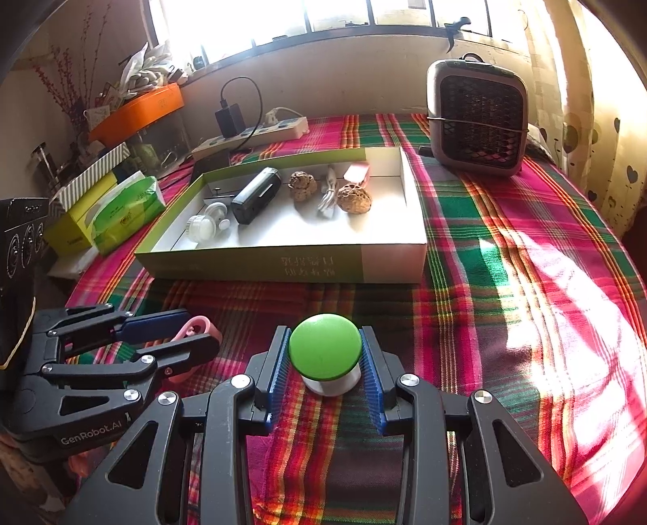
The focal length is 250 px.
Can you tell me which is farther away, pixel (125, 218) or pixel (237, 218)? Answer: The more distant is pixel (125, 218).
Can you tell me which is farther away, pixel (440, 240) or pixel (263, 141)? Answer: The more distant is pixel (263, 141).
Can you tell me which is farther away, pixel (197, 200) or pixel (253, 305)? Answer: The more distant is pixel (197, 200).
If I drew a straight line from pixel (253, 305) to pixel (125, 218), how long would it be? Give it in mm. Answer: 285 millimetres
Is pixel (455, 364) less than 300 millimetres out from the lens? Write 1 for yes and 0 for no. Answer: 1
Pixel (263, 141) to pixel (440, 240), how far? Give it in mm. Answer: I get 380 millimetres.
